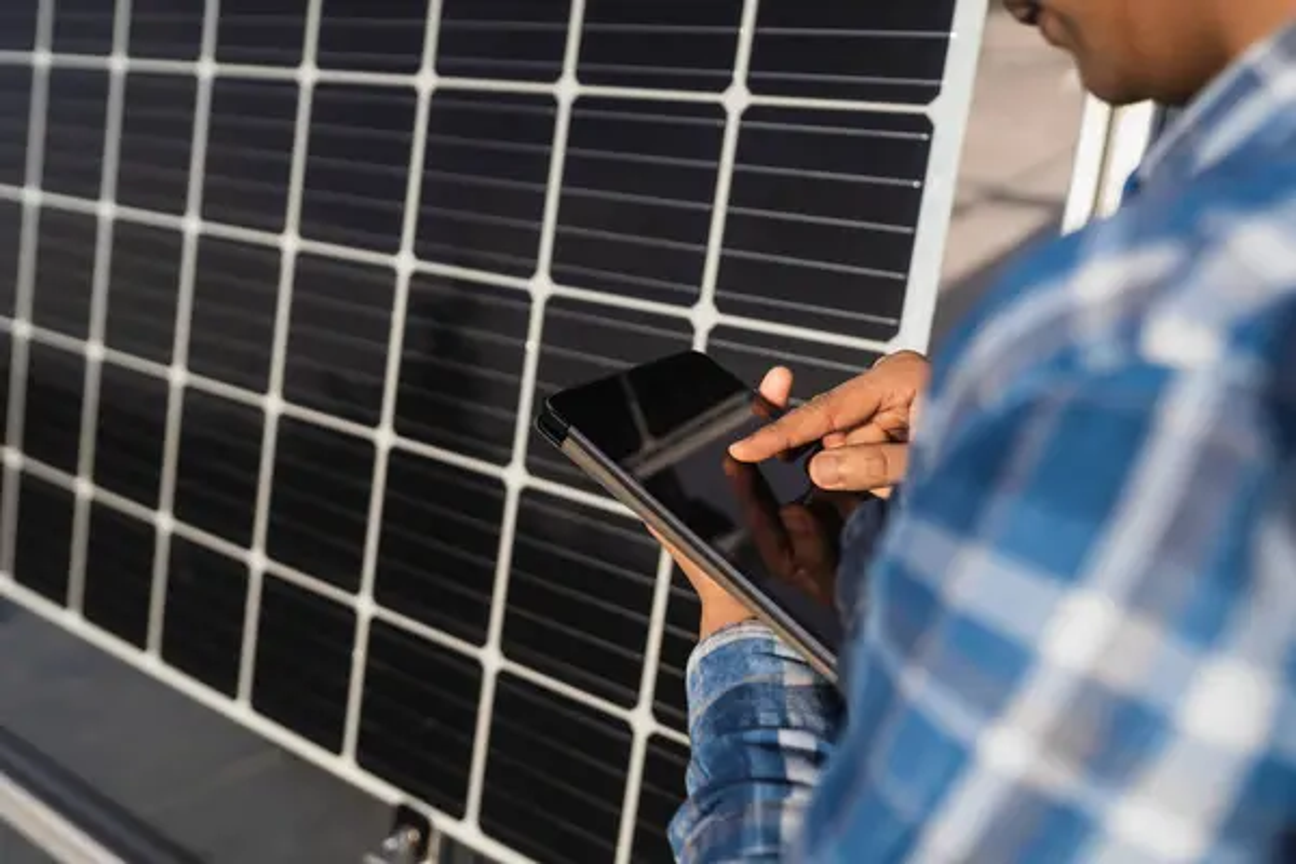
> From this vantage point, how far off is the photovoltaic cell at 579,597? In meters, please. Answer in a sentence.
It's roughly 1.38 m from the lens.
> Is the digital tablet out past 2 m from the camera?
No
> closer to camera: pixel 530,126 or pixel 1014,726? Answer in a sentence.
The nearer one is pixel 1014,726.
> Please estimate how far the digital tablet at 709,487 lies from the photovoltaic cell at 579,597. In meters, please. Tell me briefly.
Roughly 0.38 m.
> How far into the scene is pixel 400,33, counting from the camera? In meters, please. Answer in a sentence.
The depth is 1.45 m.
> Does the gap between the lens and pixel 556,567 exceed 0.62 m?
Yes
